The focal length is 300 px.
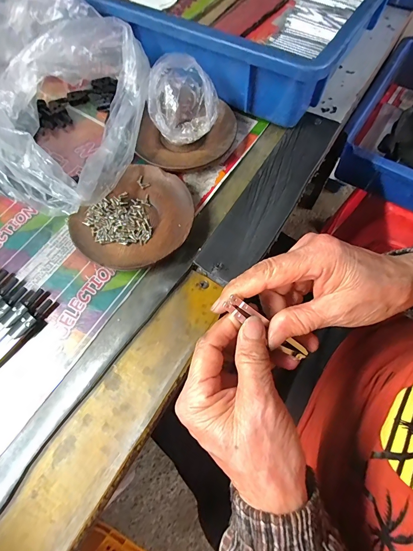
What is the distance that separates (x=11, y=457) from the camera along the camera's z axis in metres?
0.219

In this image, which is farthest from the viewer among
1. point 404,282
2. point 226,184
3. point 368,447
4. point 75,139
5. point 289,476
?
point 75,139

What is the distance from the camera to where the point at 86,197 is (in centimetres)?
26.6

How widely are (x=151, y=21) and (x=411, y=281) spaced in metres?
0.332

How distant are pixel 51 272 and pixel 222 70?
0.264 meters

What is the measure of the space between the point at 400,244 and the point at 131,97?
465 millimetres

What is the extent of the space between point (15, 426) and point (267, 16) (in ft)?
1.831

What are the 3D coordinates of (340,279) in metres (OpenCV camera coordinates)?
(0.087, 0.002, 0.192)

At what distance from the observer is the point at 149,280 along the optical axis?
267 mm

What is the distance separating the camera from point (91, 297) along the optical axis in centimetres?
26.8

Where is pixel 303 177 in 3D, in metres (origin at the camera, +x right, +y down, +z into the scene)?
(0.100, -0.101, 0.307)

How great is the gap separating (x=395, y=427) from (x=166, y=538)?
2.444ft

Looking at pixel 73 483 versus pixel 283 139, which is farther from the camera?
pixel 283 139

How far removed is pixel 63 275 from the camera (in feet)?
0.911

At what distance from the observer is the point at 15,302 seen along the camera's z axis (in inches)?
10.21

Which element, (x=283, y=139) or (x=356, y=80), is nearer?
(x=283, y=139)

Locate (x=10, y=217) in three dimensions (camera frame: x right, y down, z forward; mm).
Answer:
(-200, -59, 304)

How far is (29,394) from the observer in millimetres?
234

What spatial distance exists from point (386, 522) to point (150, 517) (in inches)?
28.98

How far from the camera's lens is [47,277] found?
276mm

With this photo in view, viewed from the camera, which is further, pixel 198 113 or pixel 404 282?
pixel 198 113

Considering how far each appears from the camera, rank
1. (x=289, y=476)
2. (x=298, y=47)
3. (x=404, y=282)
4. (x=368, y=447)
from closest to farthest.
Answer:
(x=289, y=476) → (x=404, y=282) → (x=368, y=447) → (x=298, y=47)

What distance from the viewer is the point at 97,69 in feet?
1.083
